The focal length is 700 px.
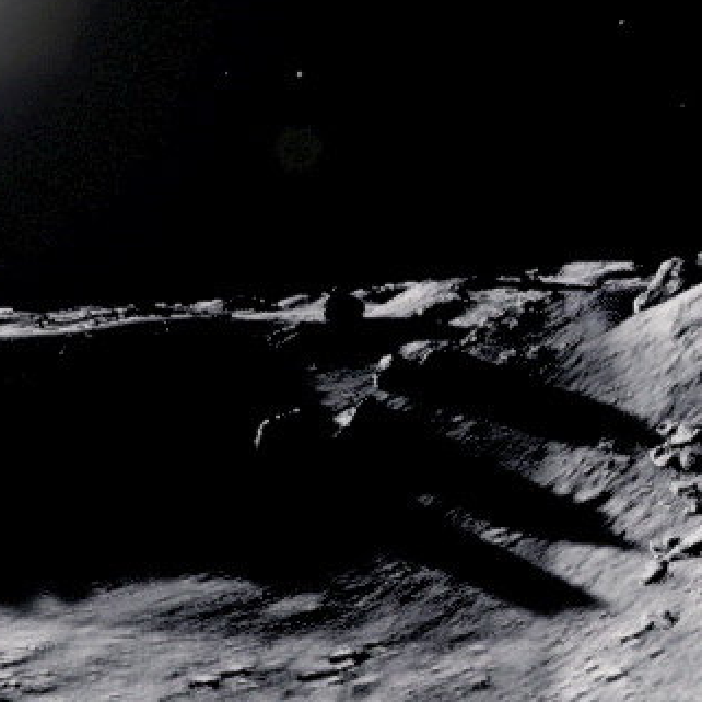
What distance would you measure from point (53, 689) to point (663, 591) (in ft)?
56.8

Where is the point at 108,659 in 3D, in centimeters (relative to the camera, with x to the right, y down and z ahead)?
(-682, 860, 2354)

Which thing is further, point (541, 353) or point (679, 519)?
point (541, 353)

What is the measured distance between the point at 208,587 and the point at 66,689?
6785 mm

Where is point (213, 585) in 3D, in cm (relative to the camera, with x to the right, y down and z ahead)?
(-471, 808, 2825)

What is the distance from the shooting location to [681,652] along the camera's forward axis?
1955cm

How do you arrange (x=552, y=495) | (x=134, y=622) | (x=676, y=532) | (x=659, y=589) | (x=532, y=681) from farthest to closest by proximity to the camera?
(x=552, y=495) → (x=134, y=622) → (x=676, y=532) → (x=659, y=589) → (x=532, y=681)

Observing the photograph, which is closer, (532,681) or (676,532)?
(532,681)

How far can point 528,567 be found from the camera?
1006 inches

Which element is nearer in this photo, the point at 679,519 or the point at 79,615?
the point at 679,519

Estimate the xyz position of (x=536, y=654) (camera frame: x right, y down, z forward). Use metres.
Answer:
(5.46, 8.36, 21.49)

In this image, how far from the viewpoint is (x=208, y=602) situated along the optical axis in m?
27.0

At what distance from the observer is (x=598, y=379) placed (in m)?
35.7

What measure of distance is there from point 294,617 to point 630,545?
11.4 metres

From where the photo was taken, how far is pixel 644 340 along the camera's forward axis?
1445 inches

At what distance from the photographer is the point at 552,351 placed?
4058 centimetres

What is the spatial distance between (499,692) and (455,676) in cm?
131

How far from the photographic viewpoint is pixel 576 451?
31.1m

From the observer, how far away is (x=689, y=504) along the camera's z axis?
81.6 feet

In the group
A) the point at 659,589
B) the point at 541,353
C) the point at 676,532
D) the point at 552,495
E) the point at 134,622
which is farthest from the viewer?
the point at 541,353

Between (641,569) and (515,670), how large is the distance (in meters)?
5.51

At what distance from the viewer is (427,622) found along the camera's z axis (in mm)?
23908

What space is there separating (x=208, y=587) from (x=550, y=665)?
12.7 metres
